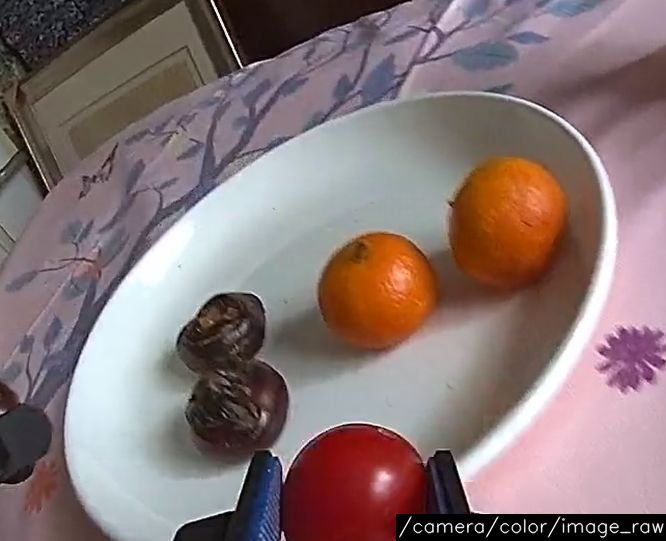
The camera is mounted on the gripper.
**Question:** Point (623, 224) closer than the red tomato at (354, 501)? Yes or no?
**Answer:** No

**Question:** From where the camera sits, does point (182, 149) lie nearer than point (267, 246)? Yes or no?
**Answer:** No

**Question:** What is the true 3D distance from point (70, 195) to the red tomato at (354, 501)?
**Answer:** Roughly 0.636 metres

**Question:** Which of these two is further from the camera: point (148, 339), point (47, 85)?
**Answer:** Point (47, 85)

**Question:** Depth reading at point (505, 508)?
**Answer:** Roughly 0.183 metres

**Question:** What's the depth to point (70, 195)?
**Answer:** Roughly 0.659 metres

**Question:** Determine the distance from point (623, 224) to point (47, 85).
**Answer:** Roughly 1.443 metres

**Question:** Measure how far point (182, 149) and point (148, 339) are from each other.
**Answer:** Roughly 0.266 metres

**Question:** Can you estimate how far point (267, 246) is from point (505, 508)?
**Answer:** Roughly 0.207 metres

